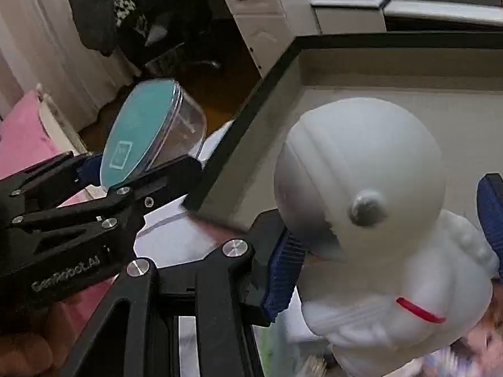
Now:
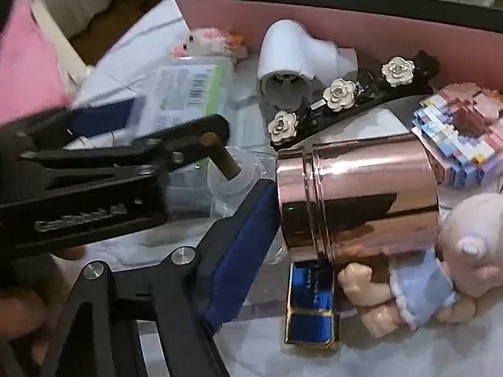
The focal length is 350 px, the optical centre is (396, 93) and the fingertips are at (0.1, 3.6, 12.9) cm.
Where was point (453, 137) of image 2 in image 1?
[449, 368]
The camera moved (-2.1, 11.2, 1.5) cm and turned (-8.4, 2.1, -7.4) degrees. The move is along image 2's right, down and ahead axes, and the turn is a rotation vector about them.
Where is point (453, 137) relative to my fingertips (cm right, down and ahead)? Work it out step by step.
Match in image 1: (449, 368)
Lens distortion: too large to triangulate
Depth by eye ≈ 15.8 cm
Right of the camera = (x − centre x) × depth / focal length = (453 − 396) × 15.8 / 350 = 2.6 cm
Down from the camera = (y − centre y) × depth / focal length = (137 − 93) × 15.8 / 350 = 2.0 cm
Offset = (right, down, depth) − fingertips = (2.6, 2.0, 15.8) − (0.1, 3.6, 12.9) = (2.5, -1.6, 2.9) cm
If I closed now, would that point be between the fingertips? no
